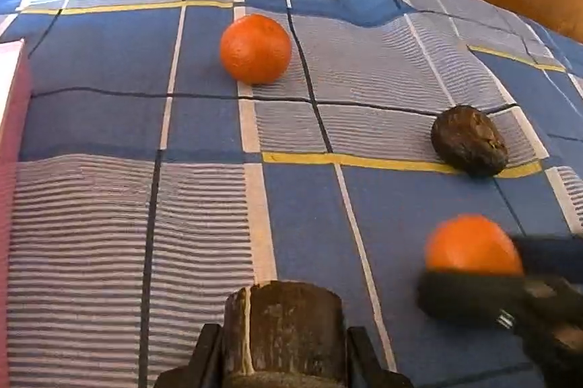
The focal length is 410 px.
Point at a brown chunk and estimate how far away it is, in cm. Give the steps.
Location: (284, 343)
Endpoints: (223, 346), (347, 346)
Span in the image = 347 - 223 = 124 px
Real span ~ 3.2 cm
Depth = focal length * real span / span in the image = 410 * 3.2 / 124 = 10.6 cm
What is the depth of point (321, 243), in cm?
15.8
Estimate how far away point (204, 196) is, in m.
0.163
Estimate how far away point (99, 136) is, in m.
0.174
